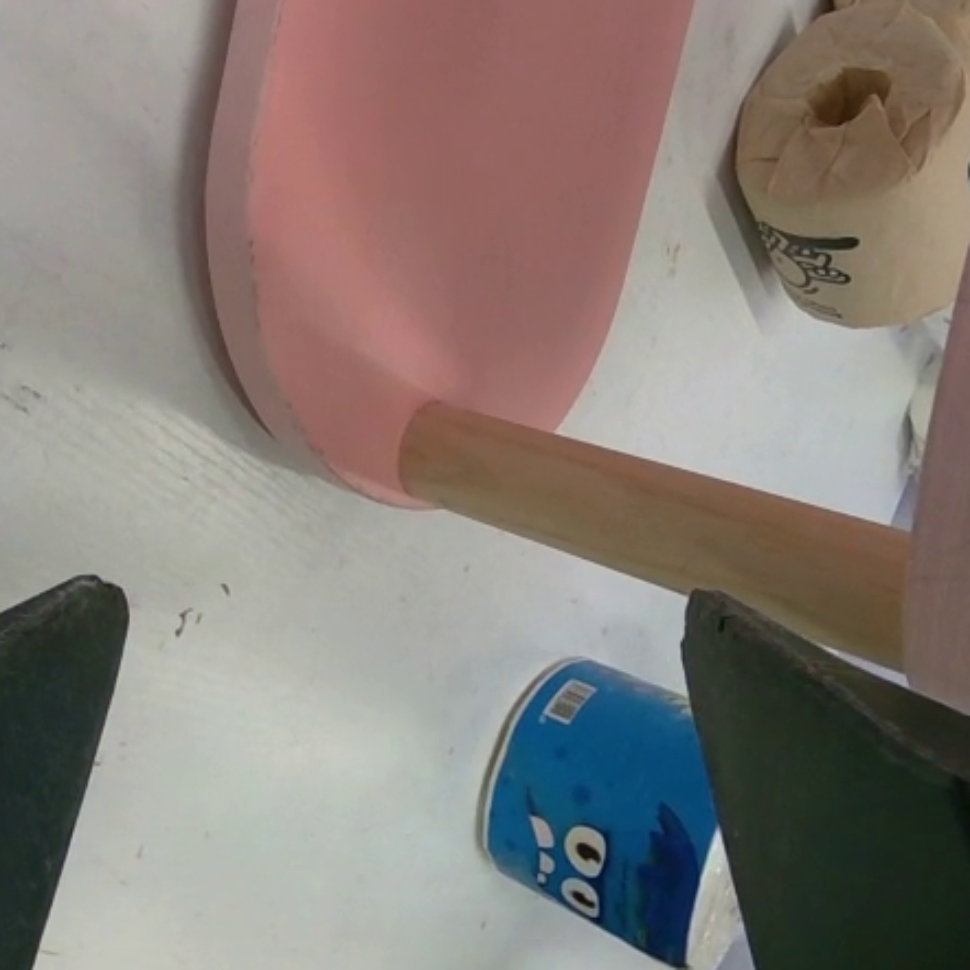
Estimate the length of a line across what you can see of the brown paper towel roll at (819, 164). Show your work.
Actual size ≈ 9.8 cm
Opposite edges: (736, 164), (968, 164)
Apparent size = 968 - 736 = 232 px
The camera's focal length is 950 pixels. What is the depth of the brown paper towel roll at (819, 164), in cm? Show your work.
Depth = focal length × actual size / apparent size = 950 × 9.8 / 232 = 40.1 cm
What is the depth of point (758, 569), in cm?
21.2
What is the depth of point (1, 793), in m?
0.109
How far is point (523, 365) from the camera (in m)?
0.318
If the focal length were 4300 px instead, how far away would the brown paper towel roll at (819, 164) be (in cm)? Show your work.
Depth = focal length × actual size / apparent size = 4300 × 9.8 / 232 = 181.6 cm
